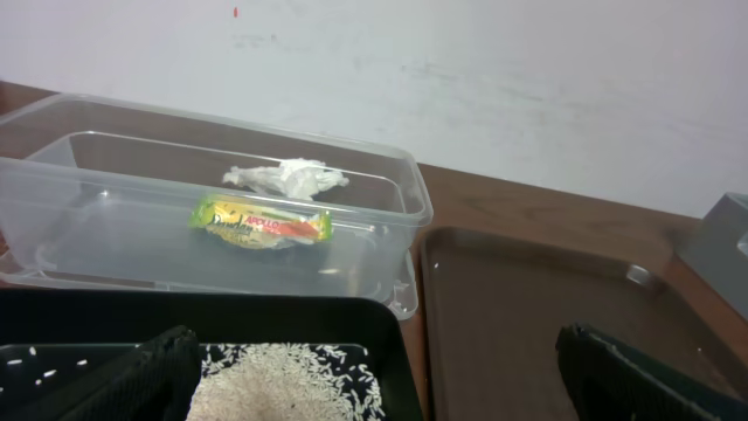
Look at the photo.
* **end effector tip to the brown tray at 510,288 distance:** 0.329 metres.
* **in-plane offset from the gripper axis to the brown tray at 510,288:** 0.137 metres to the right and 0.171 metres down.
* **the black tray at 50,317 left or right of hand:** Left.
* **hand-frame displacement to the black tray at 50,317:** 0.206 metres to the left, 0.093 metres down and 0.112 metres forward.
